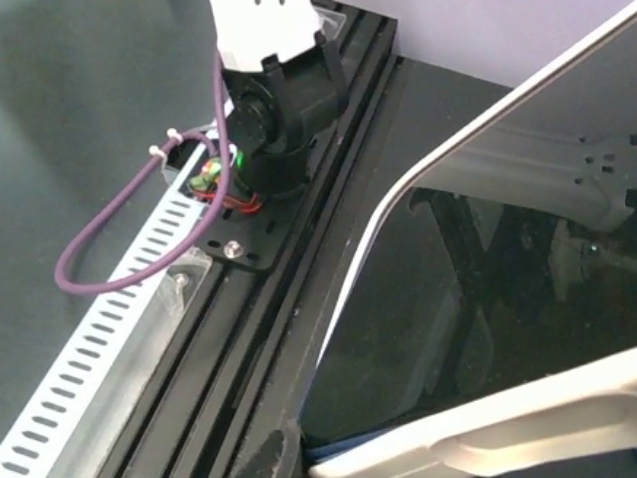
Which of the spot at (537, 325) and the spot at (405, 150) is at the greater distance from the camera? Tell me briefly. the spot at (405, 150)
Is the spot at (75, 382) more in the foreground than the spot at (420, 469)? no
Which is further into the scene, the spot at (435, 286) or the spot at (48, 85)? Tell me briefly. Farther: the spot at (48, 85)
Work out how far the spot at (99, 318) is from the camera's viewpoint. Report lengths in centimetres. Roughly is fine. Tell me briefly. The depth is 45 centimeters.
